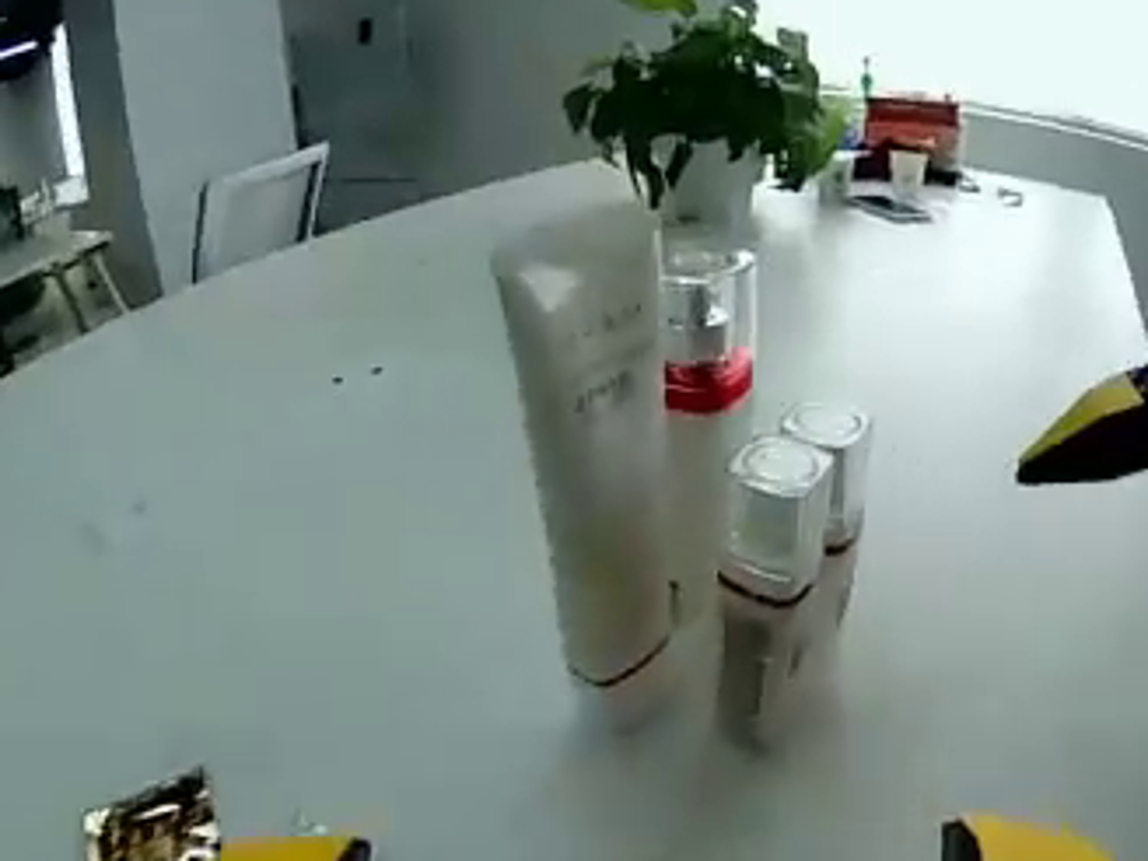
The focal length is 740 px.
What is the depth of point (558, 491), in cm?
21.7
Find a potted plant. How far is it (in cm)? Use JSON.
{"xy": [719, 106], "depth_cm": 85.5}
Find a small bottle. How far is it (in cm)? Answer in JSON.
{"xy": [778, 481], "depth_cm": 20.9}
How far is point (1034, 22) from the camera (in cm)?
167.0
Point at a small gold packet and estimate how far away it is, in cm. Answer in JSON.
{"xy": [148, 834], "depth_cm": 23.1}
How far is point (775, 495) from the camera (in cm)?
20.7
